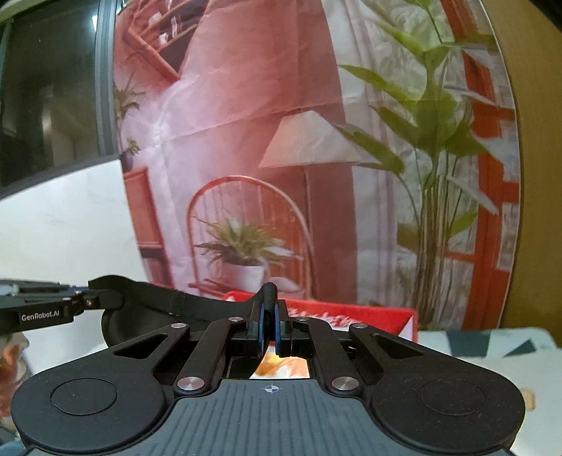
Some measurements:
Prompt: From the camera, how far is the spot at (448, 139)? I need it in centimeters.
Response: 40.7

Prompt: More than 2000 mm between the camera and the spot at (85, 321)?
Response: No.

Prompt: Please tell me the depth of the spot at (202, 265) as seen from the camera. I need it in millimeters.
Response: 857

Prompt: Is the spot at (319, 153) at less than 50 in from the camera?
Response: Yes.

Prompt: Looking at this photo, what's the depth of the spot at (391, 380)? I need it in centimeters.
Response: 5.5

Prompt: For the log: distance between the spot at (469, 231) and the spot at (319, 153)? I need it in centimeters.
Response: 37.5

